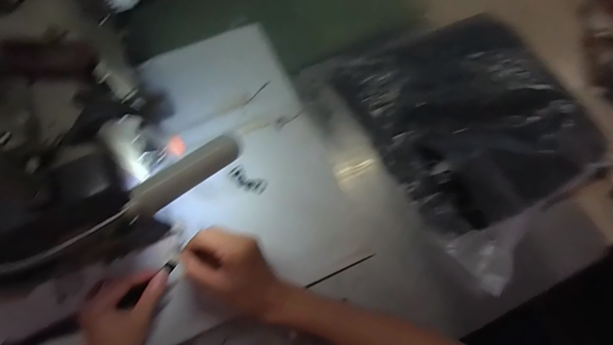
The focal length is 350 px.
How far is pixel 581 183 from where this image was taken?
0.445 m

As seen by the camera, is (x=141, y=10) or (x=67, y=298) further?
(x=141, y=10)

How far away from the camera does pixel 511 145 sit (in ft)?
1.422

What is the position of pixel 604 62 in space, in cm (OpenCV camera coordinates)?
(44.9, -16.6, 52.7)

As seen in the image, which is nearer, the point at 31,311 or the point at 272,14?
the point at 31,311

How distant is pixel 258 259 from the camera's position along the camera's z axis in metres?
0.337

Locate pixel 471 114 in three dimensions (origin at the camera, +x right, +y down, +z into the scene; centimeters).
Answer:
(21.3, -7.5, 45.0)

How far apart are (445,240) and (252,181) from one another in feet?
0.822

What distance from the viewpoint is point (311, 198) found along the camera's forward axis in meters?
0.457

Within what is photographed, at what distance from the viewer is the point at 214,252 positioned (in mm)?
328

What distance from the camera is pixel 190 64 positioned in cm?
50.6

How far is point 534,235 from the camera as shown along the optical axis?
1.351 ft

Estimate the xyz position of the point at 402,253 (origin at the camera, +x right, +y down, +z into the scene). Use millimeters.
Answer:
(117, 99, 427)

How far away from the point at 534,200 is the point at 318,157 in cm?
27.2

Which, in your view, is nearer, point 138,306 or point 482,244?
point 138,306

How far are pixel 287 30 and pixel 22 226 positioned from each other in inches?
17.50

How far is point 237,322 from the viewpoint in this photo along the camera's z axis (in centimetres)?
39.9

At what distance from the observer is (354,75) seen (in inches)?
18.86

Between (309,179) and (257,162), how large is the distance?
0.072 metres

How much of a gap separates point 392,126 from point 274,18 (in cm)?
26.2

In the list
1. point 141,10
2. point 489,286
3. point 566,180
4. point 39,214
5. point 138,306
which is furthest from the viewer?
point 141,10

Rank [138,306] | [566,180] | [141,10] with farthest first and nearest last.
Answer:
1. [141,10]
2. [566,180]
3. [138,306]

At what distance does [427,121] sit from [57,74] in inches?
15.38
